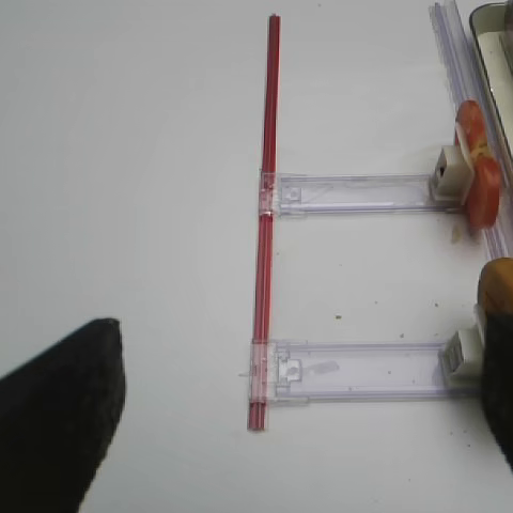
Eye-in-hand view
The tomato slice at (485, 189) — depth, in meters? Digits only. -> 0.335
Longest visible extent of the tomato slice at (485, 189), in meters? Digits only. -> 0.048
